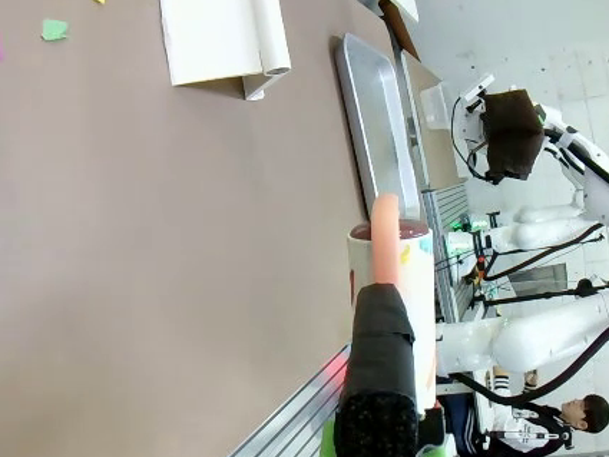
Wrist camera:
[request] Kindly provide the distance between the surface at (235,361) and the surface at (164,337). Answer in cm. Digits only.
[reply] 10.0
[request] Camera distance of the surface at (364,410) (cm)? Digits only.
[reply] 11.5
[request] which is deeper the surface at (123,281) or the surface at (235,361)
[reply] surface at (235,361)
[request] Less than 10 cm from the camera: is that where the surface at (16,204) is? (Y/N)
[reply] N.
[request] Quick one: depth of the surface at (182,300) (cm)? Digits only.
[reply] 42.8
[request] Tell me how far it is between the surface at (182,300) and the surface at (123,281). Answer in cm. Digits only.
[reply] 6.8
